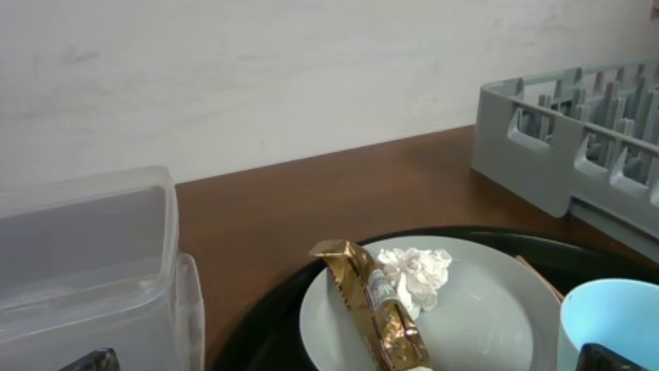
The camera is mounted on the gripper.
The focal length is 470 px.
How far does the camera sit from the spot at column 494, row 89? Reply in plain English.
Estimated at 56.0 centimeters.
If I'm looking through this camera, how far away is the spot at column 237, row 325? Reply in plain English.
33.3 centimeters, roughly.
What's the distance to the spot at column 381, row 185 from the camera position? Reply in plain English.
It's 56.9 centimeters away.
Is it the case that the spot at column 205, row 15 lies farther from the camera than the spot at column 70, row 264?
yes
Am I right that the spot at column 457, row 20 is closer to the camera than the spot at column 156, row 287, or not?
no
